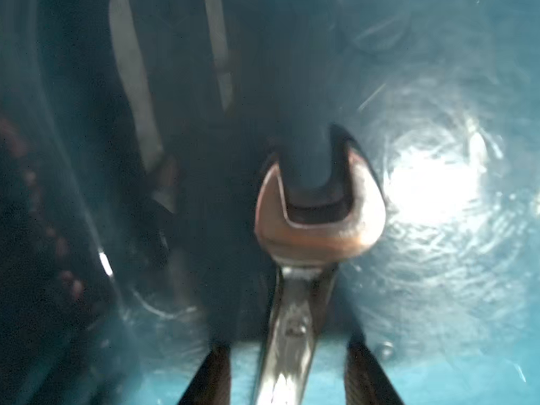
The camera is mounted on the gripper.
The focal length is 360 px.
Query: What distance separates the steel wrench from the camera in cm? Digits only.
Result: 7.7
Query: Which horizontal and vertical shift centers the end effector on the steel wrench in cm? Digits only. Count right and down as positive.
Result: (0.4, -3.8)
